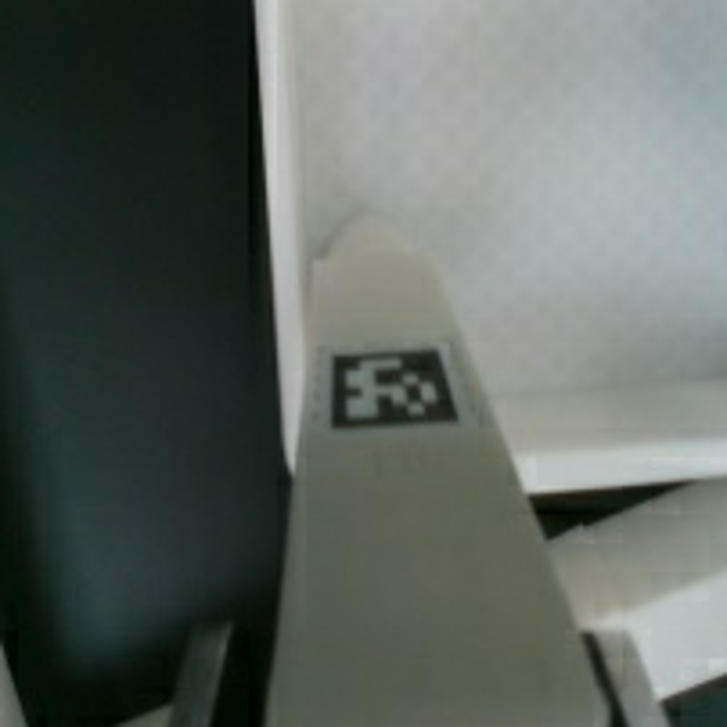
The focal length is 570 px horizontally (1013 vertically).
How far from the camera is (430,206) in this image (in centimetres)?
17.0

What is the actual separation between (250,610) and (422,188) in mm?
99

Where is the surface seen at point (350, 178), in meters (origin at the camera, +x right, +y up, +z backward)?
(-0.004, 0.031, -0.169)

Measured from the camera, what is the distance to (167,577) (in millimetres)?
194

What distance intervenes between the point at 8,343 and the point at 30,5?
59 millimetres

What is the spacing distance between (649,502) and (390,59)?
4.62 inches

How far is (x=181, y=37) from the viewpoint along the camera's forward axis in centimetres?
16.2

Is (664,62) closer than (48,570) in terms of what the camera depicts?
Yes

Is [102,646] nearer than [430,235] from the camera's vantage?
No

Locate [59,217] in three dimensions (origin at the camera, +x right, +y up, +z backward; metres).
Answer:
(-0.091, 0.025, -0.172)

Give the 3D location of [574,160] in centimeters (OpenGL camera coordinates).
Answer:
(6.2, 3.4, -16.8)

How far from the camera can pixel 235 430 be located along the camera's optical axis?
18.4cm

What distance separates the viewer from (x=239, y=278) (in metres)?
0.17

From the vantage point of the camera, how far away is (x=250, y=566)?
0.19 m

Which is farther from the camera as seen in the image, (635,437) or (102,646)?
(102,646)

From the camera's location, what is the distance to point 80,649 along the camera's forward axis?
0.20m

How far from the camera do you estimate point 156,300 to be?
17.6 centimetres

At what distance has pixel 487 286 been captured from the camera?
0.573 feet

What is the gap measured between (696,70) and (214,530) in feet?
0.55

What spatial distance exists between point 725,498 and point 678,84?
75 millimetres

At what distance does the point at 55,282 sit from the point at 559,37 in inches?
6.11
